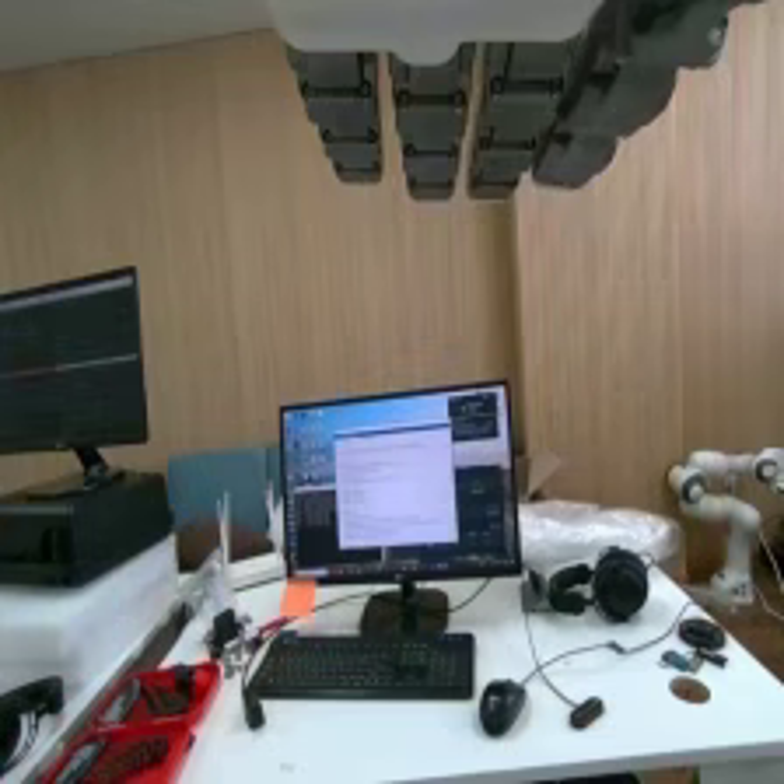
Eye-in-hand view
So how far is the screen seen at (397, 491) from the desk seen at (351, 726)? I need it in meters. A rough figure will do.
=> 0.38 m
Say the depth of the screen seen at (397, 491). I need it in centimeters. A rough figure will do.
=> 109 cm
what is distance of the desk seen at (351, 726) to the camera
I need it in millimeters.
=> 823 mm
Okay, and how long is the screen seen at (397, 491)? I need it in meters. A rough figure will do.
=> 0.53 m
